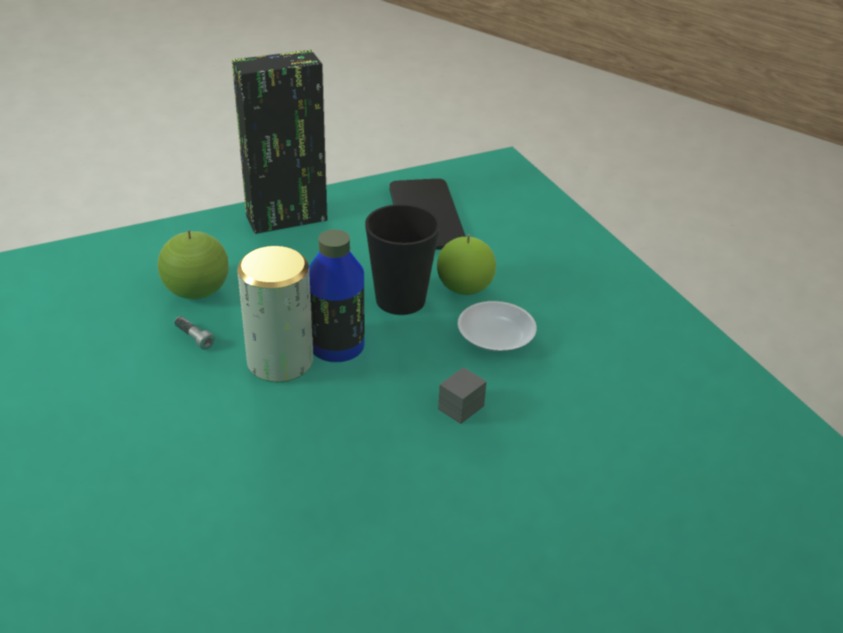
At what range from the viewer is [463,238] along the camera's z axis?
1054 mm

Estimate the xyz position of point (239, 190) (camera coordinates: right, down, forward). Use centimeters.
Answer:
(-54.1, -37.4, 285.9)

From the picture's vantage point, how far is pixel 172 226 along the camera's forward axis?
3.815 feet

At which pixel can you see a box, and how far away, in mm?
(281,139), 1094 mm

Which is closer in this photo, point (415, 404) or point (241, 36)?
point (415, 404)

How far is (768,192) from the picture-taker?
295.6cm

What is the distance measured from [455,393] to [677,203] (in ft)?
7.085

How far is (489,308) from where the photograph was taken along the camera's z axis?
1034 mm

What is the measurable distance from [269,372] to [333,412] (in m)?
0.077

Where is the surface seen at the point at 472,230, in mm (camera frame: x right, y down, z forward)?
(62, -106, 1178)

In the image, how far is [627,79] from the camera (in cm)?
358.8

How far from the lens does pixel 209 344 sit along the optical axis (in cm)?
98.3

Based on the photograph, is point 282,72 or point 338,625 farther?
point 282,72

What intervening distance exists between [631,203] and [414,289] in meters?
1.992

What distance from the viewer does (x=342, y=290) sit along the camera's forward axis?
0.920 meters

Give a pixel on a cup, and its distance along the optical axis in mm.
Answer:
[402,261], 985 mm

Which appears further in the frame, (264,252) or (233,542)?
(264,252)

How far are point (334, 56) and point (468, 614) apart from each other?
3.192m

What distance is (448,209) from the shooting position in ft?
3.931
